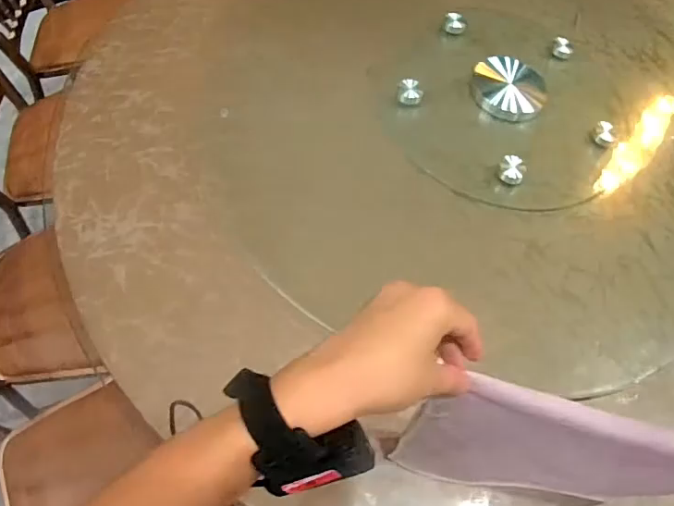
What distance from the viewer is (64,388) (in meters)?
1.36

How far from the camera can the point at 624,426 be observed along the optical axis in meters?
0.39

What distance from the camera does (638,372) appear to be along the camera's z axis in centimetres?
74.6

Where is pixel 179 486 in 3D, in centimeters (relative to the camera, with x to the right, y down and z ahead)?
(-8.6, 12.0, 27.6)

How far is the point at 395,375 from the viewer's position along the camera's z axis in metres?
0.31

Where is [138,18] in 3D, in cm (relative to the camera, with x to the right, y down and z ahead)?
(-39.8, -47.5, 102.3)

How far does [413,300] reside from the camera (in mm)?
335

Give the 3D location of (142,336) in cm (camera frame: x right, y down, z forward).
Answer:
(-26.5, 10.7, 73.6)

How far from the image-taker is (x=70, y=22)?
136.2 centimetres

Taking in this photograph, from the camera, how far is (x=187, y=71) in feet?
3.15

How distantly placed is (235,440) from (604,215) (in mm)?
792

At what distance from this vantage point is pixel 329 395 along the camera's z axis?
0.30 metres

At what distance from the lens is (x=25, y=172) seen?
47.89 inches
